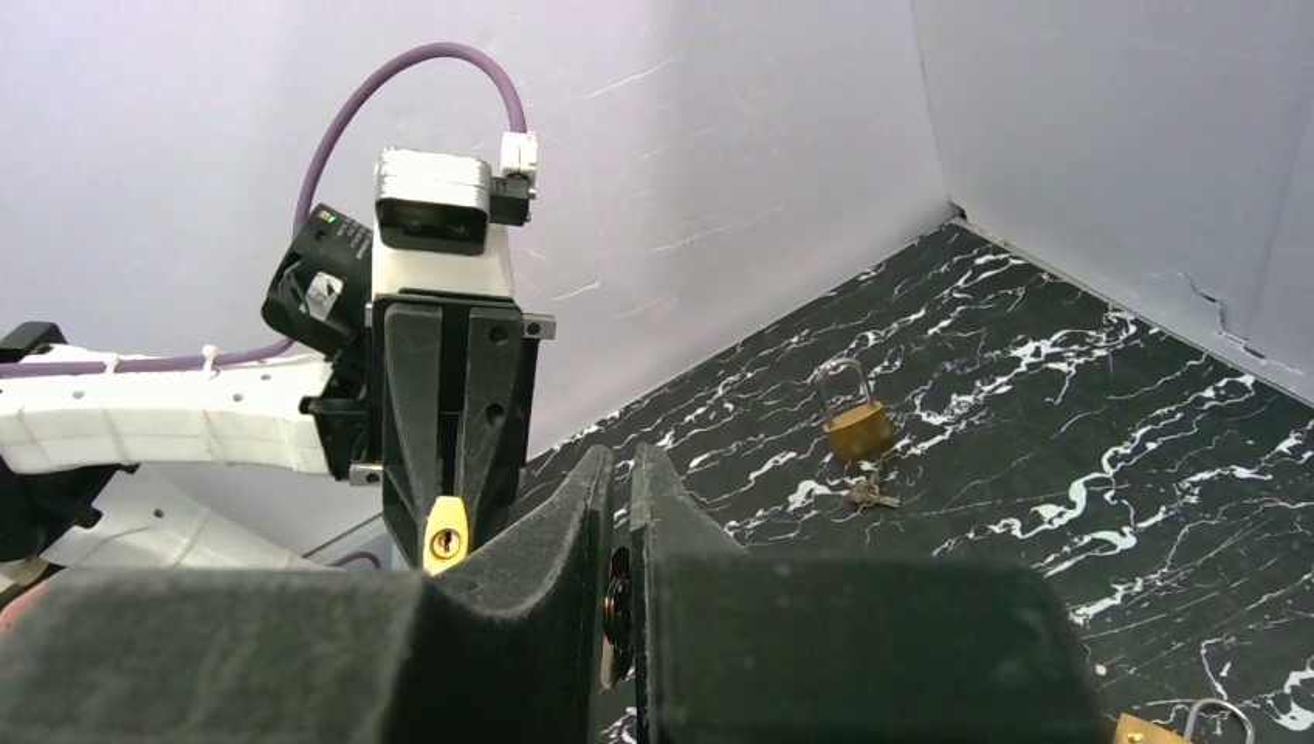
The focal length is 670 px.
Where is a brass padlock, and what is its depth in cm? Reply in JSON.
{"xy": [860, 430], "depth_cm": 61.2}
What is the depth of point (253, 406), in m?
0.367
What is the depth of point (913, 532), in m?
0.553
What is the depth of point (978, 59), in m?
0.679
